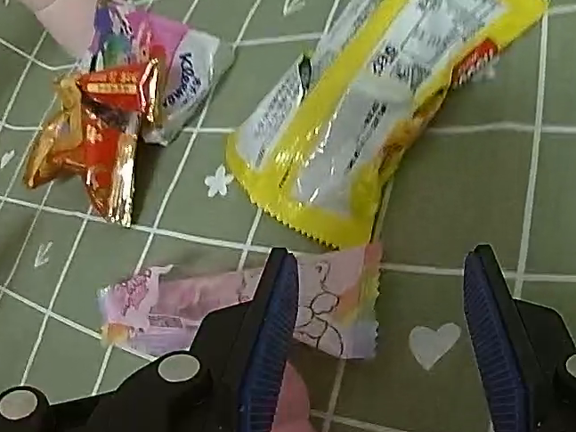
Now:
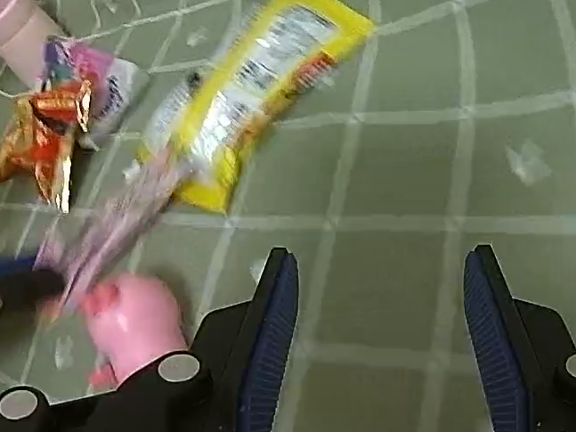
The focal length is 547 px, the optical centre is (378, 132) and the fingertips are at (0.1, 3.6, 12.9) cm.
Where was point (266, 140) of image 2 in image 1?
[417, 154]
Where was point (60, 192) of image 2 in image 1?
[119, 204]
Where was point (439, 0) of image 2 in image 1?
out of view
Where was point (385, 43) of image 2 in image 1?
[559, 27]
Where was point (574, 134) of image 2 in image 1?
out of view
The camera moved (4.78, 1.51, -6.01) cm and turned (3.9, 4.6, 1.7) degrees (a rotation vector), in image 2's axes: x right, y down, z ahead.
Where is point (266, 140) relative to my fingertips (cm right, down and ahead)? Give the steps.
In image 1: (417, 154)
Lens distortion: small
Without the rotation = (417, 154) rotated by (-3.9, -4.6, -1.7) degrees = (374, 191)
Shift in x = 374 - 266 = 108 px
Pixels from centre = 374 - 378 = -4 px
Depth = (focal length · move right - pixels from centre · move ahead) / shift = (547 · 4.78 - (-4) · (-6.01)) / 108 = (2614.66 - 24.04) / 108 = 2590.62 / 108 = 24.0 cm
Right of the camera = (x - centre x) · depth / focal length = (266 - 378) · 24.0 / 547 = -4.9 cm
Down from the camera = (y - centre y) · depth / focal length = (140 - 132) · 24.0 / 547 = 0.4 cm
Offset = (right, down, depth) - fingertips = (-4.9, 0.4, 24.0) - (0.1, 3.6, 12.9) = (-5.0, -3.2, 11.1) cm
Would the fingertips close on that exact spot? no
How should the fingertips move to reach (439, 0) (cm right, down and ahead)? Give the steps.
In image 1: out of view, so can't triangulate
Estimated depth ≈ 23.7 cm
Right of the camera = (x - centre x) · depth / focal length = (439 - 378) · 23.7 / 547 = 2.6 cm
Down from the camera = (y - centre y) · depth / focal length = (0 - 132) · 23.7 / 547 = -5.7 cm
Offset = (right, down, depth) - fingertips = (2.6, -5.7, 23.7) - (0.1, 3.6, 12.9) = (2.5, -9.3, 10.8) cm
Would the fingertips close on that exact spot? no
